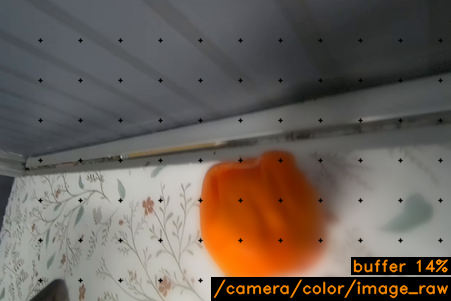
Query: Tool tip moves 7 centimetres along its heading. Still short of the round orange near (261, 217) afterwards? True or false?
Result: False
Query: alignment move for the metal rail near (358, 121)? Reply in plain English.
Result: 11.8 centimetres right and 2.0 centimetres up to line up with the metal rail near (358, 121).
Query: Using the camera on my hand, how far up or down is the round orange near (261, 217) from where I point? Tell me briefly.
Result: 0.3 centimetres up relative to the gripper axis.
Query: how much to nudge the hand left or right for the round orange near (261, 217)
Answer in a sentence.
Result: My estimate is 3.4 centimetres right.
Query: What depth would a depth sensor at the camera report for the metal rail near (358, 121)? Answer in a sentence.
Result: That's 18.3 centimetres.
